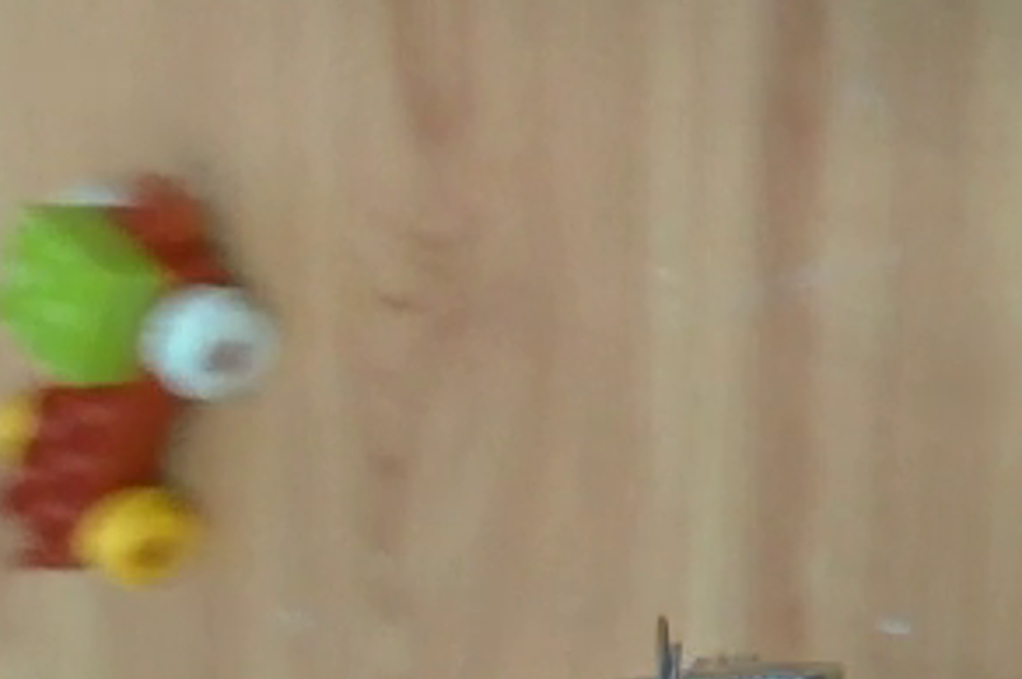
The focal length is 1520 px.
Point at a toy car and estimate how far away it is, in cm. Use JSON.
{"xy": [124, 306], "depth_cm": 36.0}
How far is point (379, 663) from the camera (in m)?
0.391
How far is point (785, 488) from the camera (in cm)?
31.7
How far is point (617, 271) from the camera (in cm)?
32.8
